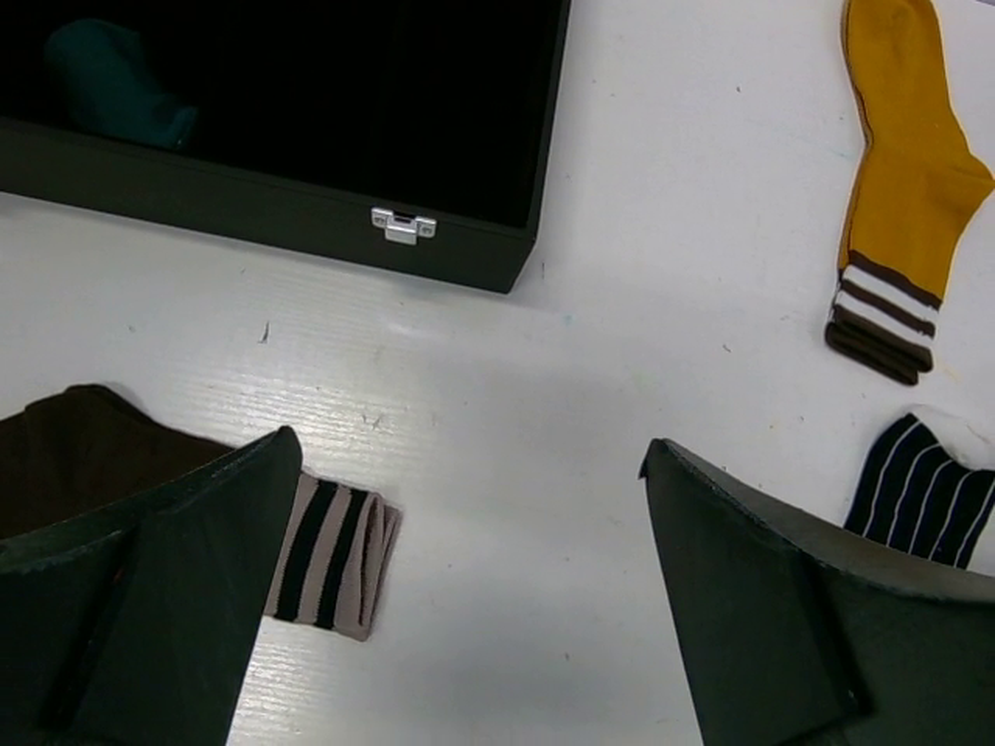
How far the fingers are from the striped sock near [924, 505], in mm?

362 mm.

